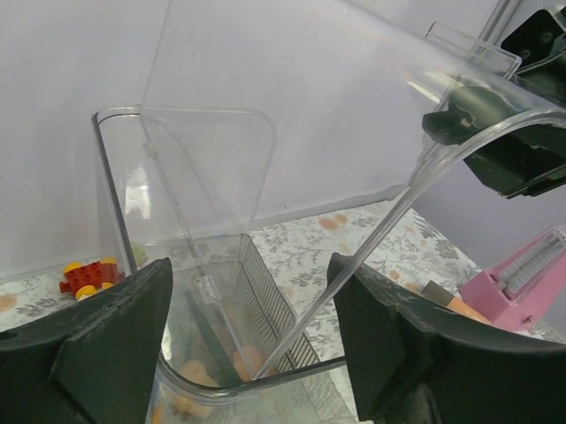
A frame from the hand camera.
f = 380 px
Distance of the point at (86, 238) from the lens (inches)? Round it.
Depth: 21 inches.
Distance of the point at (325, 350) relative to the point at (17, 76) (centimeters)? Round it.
About 51 centimeters.
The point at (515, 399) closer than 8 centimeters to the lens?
Yes
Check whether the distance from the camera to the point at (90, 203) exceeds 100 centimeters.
No
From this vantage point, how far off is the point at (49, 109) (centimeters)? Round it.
The point at (49, 109) sits about 40 centimeters away.
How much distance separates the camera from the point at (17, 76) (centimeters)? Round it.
That's 37 centimeters.
